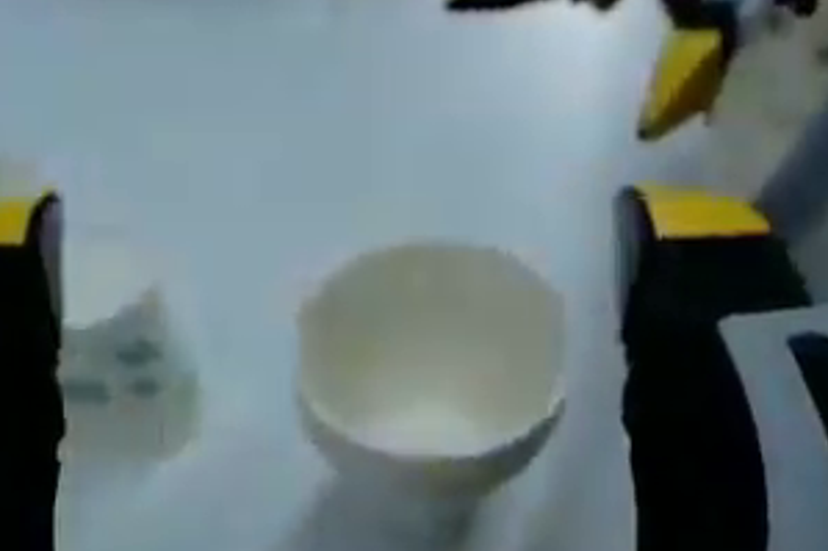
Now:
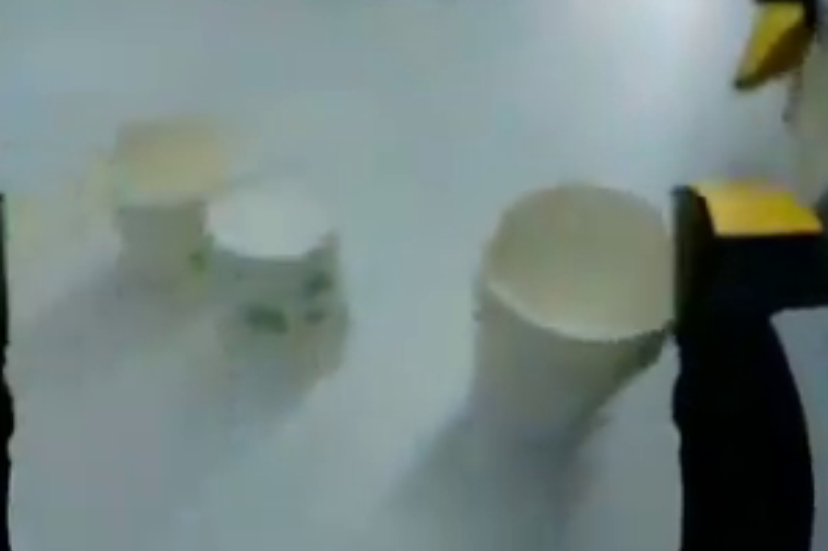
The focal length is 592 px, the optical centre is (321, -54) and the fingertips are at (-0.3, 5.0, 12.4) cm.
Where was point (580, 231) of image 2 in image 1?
[433, 293]
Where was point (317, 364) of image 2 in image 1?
[159, 439]
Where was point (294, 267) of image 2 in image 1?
[103, 335]
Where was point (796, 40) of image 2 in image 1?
[712, 69]
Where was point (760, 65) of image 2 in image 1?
[669, 105]
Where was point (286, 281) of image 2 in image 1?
[102, 349]
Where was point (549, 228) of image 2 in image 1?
[393, 289]
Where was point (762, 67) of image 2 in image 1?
[672, 108]
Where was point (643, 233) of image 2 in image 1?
[514, 295]
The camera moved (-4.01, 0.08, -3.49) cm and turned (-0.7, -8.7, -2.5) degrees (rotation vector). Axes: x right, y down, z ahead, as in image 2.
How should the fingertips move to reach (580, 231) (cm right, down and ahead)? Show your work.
In image 1: (433, 293)
Lens distortion: large, but it has little effect on this depth
With the camera's turn undone = (433, 293) rotated by (0.7, 8.7, 2.5) degrees = (512, 303)
Disparity in y = 303 - 231 = 72 px
Pixels from centre = 303 - (-54) = 357 px
Depth = (focal length * move down - pixels from centre * move ahead) / disparity = (592 * 0.08 - 357 * (-3.49)) / 72 = (47.36 - (-1245.93)) / 72 = 1293.29 / 72 = 18.0 cm
Right of the camera ≈ 9.2 cm
Down from the camera ≈ 10.2 cm
From the fingertips = (right, down, depth) - fingertips = (9.2, 10.2, 18.0) - (-0.3, 5.0, 12.4) = (9.5, 5.2, 5.6) cm
If I closed now, would that point be between the fingertips? no
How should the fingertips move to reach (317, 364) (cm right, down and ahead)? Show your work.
In image 1: (159, 439)
Lens distortion: too large to triangulate
Depth by eye ≈ 21.3 cm
Right of the camera ≈ -0.2 cm
Down from the camera ≈ 18.4 cm
From the fingertips = (right, down, depth) - fingertips = (-0.2, 18.4, 21.3) - (-0.3, 5.0, 12.4) = (0.1, 13.4, 8.9) cm
If I closed now, would that point be between the fingertips? no
